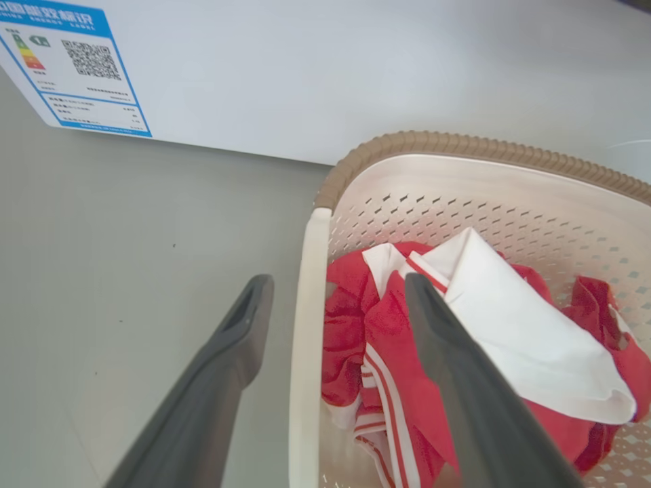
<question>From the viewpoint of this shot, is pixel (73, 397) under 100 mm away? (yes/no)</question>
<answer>no</answer>
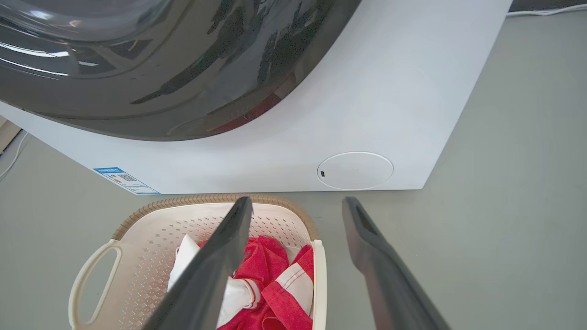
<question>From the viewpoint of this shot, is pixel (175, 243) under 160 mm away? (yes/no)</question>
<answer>no</answer>
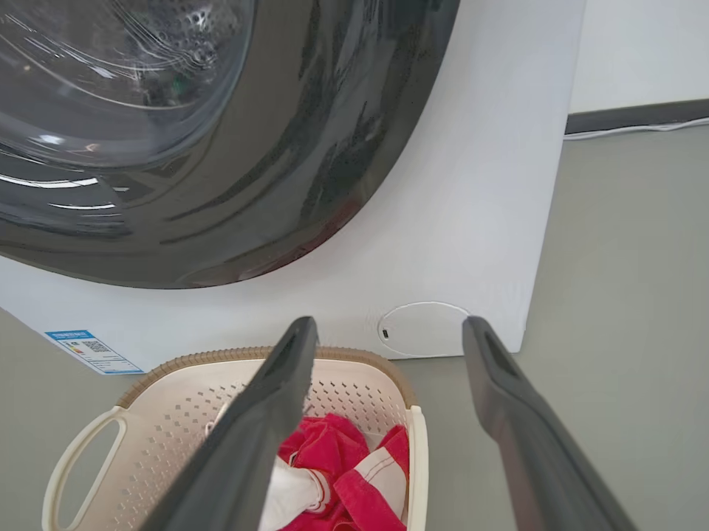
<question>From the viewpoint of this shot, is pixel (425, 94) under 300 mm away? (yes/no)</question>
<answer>yes</answer>
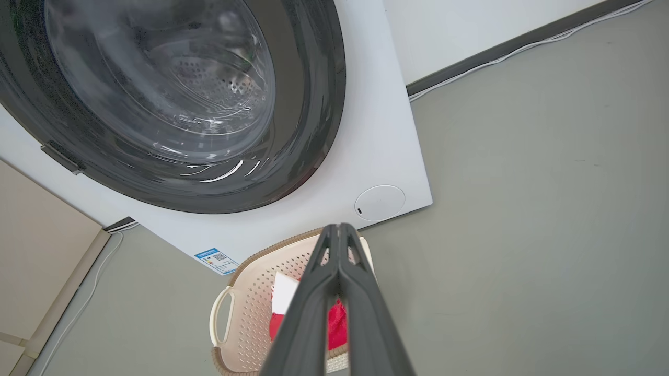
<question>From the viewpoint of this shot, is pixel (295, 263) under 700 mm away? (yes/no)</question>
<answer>yes</answer>
